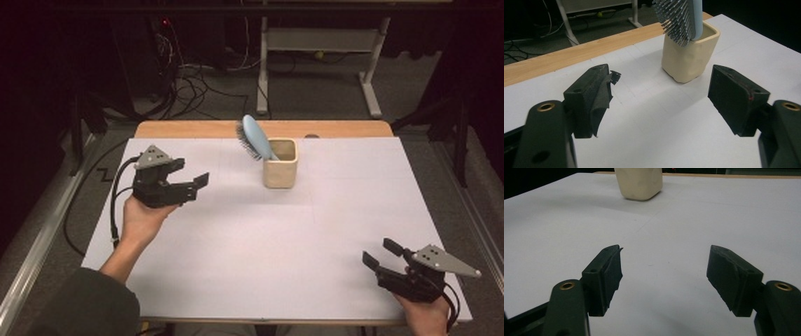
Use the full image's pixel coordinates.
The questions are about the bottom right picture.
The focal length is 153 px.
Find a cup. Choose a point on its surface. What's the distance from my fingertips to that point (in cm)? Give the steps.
Where the fingertips would meet: pixel (664, 263), depth ≈ 11.2 cm
Cup: pixel (639, 181), depth ≈ 29.3 cm
Ahead = object depth − fingertip depth = 29.3 − 11.2 = 18.1 cm
Right of the fingertips ≈ -3.3 cm
Down from the fingertips ≈ -14.5 cm
Straight-line distance = √(ahead² + right² + down²) = √(18.1² + (-3.3)² + (-14.5)²) = 23.4 cm
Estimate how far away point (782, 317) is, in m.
0.049
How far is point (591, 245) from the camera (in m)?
0.227
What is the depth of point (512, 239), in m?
0.274
